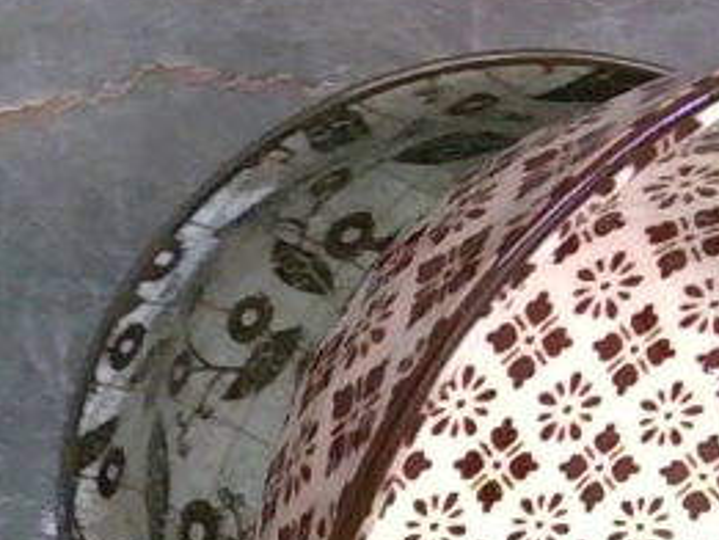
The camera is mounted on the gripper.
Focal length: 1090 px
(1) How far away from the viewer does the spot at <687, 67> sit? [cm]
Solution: 19.3 cm
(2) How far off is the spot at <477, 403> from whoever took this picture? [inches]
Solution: 5.6 in
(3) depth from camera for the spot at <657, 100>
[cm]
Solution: 8.8 cm
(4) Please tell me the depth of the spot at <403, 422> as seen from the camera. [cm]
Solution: 7.8 cm
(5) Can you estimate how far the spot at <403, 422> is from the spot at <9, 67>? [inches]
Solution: 4.9 in
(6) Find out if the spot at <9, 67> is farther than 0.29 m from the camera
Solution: No
